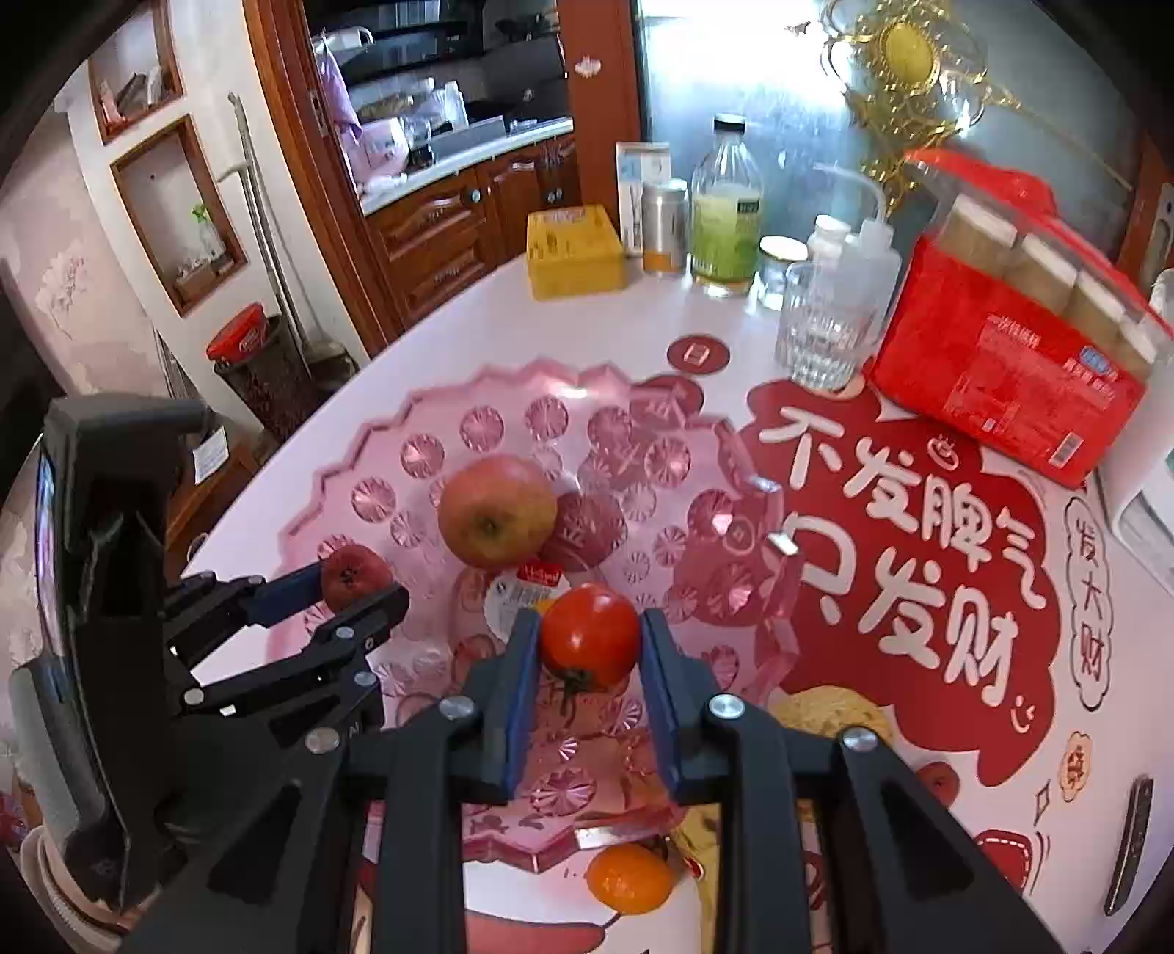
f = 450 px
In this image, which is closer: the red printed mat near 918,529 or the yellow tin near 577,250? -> the red printed mat
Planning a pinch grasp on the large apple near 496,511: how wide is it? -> roughly 65 millimetres
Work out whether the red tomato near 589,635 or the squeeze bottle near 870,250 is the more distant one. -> the squeeze bottle
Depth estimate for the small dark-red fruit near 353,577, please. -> roughly 169 millimetres
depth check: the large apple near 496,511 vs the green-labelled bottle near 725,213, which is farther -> the green-labelled bottle
